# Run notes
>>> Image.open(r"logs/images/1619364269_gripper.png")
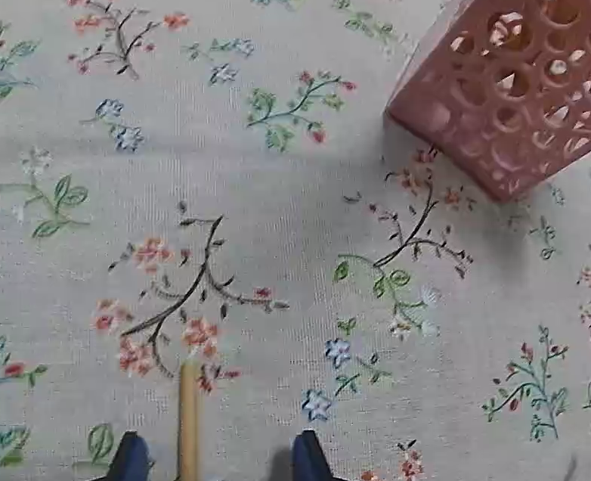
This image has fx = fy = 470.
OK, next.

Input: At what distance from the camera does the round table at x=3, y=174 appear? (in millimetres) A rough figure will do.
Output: ~129 mm
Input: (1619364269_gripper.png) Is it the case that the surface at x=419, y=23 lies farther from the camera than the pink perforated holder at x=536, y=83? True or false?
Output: true
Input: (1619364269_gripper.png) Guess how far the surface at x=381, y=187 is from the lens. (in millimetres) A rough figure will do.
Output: ~174 mm
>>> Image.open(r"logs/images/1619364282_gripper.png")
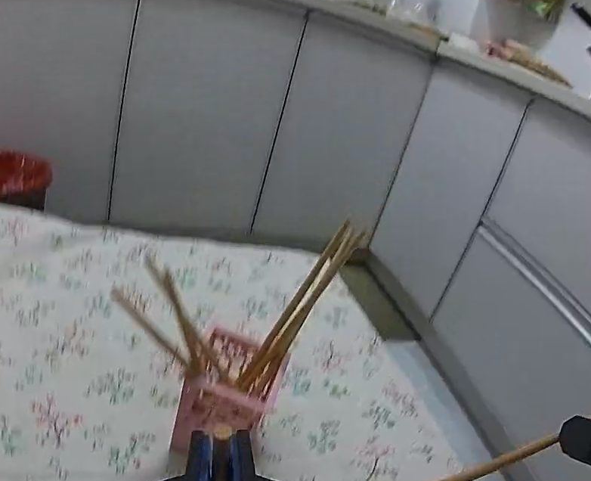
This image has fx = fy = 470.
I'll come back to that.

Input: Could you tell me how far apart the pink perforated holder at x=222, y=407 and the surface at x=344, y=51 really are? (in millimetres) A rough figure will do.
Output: ~1058 mm
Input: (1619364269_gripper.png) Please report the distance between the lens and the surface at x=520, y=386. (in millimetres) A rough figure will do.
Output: ~162 mm
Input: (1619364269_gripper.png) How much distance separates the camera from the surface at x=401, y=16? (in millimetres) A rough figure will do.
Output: ~228 mm
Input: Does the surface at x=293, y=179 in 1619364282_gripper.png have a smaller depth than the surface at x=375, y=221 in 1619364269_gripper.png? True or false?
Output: false
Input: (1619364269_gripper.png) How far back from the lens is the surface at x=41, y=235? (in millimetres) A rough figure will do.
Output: ~126 mm
